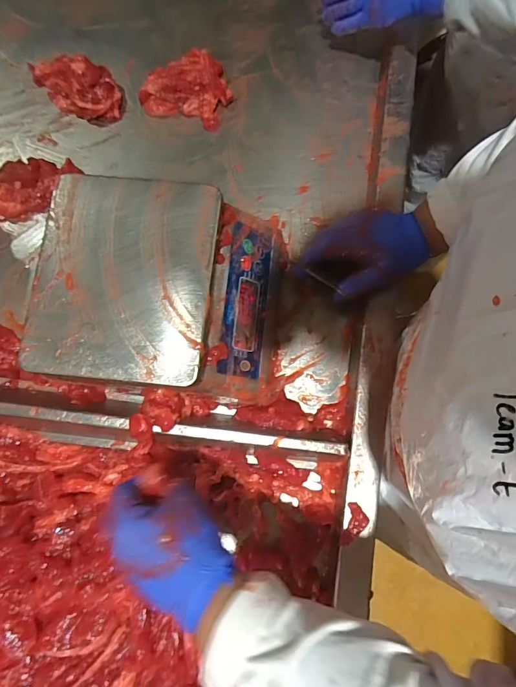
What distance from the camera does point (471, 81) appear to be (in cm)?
56.7

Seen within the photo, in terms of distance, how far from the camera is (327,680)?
9.20 inches

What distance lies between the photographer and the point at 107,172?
573 millimetres

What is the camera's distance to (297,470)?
47.4 centimetres

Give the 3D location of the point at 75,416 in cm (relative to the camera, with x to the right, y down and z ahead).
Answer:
(-20.9, 8.4, 44.1)

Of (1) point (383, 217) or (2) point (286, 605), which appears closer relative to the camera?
(2) point (286, 605)

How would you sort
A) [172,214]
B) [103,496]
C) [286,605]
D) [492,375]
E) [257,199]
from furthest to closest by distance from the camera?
[257,199], [103,496], [172,214], [286,605], [492,375]

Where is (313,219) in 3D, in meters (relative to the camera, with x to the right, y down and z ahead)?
(0.079, -0.174, 0.541)

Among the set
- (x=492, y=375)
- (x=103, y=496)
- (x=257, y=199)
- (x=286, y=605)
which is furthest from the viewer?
(x=257, y=199)

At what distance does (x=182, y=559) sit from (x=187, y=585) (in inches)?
0.72

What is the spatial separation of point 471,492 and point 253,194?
1.553 feet

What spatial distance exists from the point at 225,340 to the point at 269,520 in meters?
0.23

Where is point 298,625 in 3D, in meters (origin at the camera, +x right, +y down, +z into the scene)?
(0.027, 0.190, 0.259)

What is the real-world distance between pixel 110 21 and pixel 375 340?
0.65 meters

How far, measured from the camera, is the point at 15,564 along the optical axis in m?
0.41

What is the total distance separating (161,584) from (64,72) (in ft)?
2.22

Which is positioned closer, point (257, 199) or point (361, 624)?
point (361, 624)

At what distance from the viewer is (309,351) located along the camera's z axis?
0.51 metres

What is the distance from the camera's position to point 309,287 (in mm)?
538

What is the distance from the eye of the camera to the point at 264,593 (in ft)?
0.90

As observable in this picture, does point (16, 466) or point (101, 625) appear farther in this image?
point (16, 466)

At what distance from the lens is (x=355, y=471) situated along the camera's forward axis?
0.45 m

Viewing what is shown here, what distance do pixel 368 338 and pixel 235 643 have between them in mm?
337
